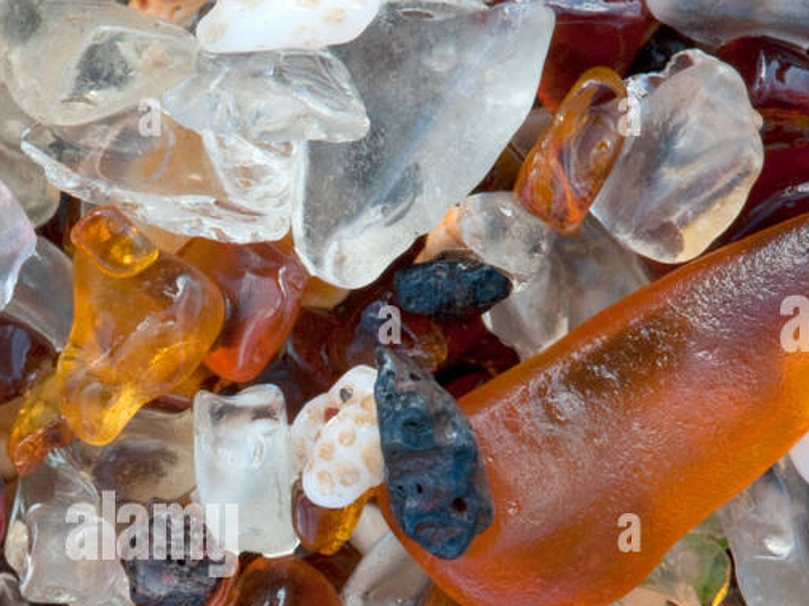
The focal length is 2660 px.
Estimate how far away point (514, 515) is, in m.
0.087
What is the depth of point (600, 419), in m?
0.087
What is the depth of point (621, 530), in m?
0.088
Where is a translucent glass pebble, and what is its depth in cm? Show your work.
Location: (416, 123)
Endpoints: (315, 274), (507, 3)
Size in the image = √((507 - 315)² + (274 - 3)²) = 332 px
Physical size ≈ 1.1 cm
Distance from the camera = focal length · physical size / size in the image = 2660 · 1.1 / 332 = 8.8 cm
